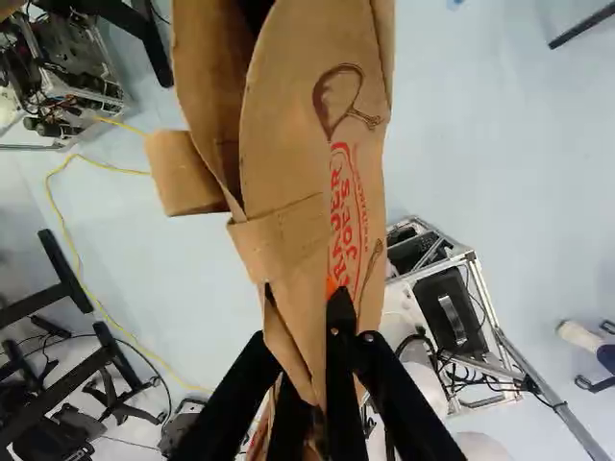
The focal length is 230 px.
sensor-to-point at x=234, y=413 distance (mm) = 92
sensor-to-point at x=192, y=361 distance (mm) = 1544
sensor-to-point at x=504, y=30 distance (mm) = 856
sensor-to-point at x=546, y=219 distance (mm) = 1061
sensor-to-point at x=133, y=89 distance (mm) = 1061
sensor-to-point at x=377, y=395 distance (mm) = 113
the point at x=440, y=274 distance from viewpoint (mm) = 649
